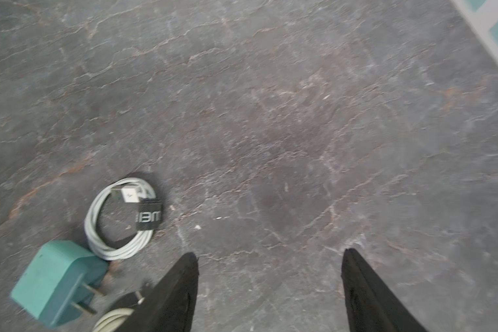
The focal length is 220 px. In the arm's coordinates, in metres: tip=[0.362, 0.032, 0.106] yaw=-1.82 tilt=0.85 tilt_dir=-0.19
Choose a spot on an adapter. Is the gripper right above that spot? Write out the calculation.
Adapter: pixel (54, 277)
Spot straight below the gripper: (275, 254)
Error right in the image ≈ -0.162 m
Error up in the image ≈ -0.015 m
Image right, in the arm's axes = (cos(yaw), sin(yaw)) = (cos(-1.82), sin(-1.82)) = (-0.247, -0.969)
Image up, in the arm's axes = (-sin(yaw), cos(yaw)) = (0.969, -0.247)
Move = error right · image right + error up · image up = -0.162 · (-0.247, -0.969) + (-0.015) · (0.969, -0.247) = (0.025, 0.161) m
Goal = tip + move = (0.362, 0.032) + (0.025, 0.161) = (0.387, 0.193) m
Distance to move = √(0.025² + 0.161²) = 0.163 m
Lined up (within 0.02 m)? 0.163 ≥ 0.02, so no
